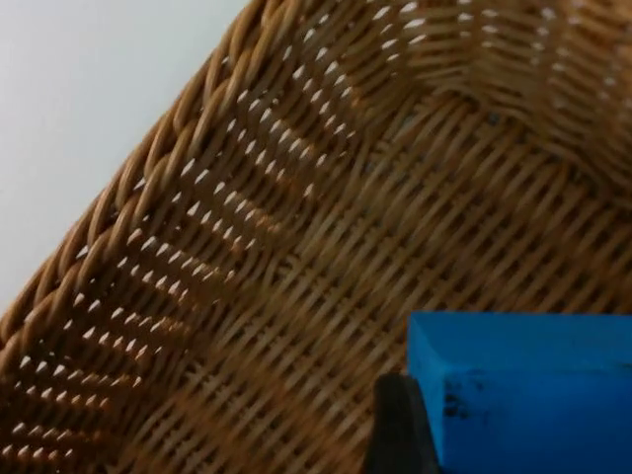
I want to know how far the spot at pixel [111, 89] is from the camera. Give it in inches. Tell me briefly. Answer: I'd say 10in.
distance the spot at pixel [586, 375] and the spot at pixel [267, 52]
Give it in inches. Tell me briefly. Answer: Straight line: 4in.
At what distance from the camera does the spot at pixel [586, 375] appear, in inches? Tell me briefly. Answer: That's 5in.
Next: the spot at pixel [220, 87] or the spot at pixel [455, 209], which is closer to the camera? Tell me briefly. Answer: The spot at pixel [220, 87], by the look of it.
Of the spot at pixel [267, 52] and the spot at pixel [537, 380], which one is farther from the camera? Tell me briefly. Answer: The spot at pixel [267, 52], by depth.
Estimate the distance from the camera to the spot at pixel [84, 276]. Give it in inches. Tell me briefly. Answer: Approximately 6in.
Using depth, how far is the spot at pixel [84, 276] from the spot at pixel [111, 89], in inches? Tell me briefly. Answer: Straight line: 5in.
